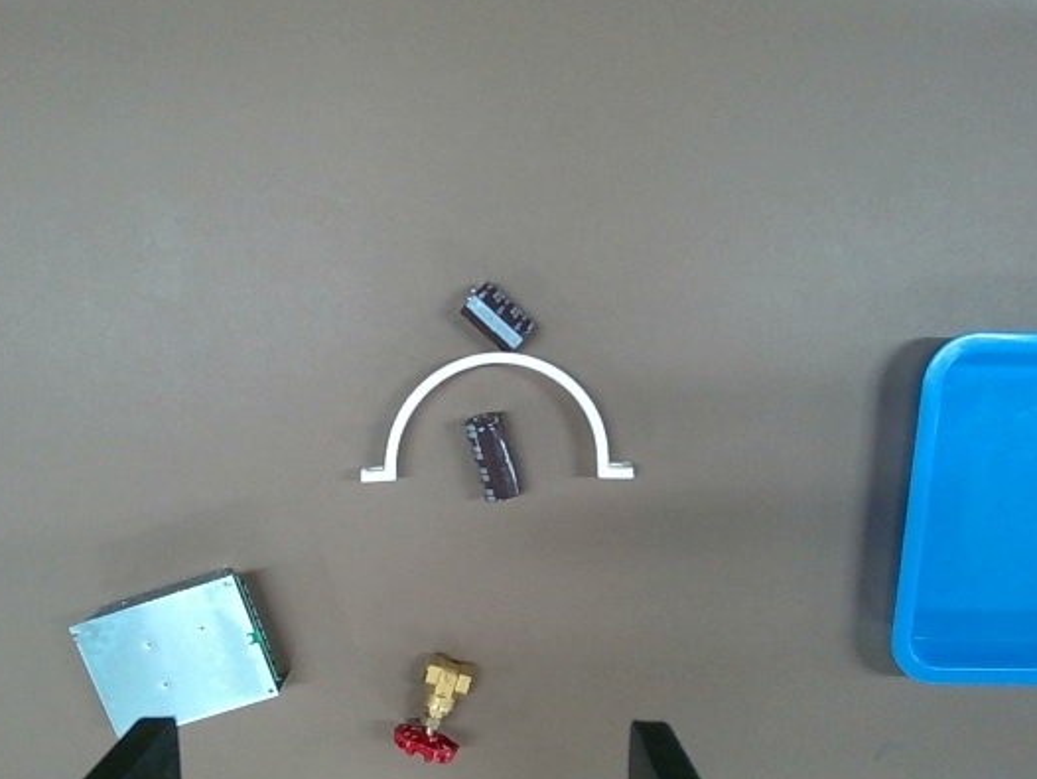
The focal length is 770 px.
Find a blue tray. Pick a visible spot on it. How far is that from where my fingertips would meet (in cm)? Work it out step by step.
Where the fingertips would meet: pixel (404, 763), depth ≈ 16.4 cm
Blue tray: pixel (986, 588), depth ≈ 59.5 cm
Ahead = object depth − fingertip depth = 59.5 − 16.4 = 43.1 cm
Right of the fingertips ≈ 43.1 cm
Down from the fingertips ≈ 2.8 cm
Distance = √(ahead² + right² + down²) = √(43.1² + 43.1² + 2.8²) = 61.0 cm
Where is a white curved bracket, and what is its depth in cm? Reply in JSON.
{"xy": [610, 470], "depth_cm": 55.8}
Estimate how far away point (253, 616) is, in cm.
57.1
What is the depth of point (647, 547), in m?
0.590
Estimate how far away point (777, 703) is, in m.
0.612
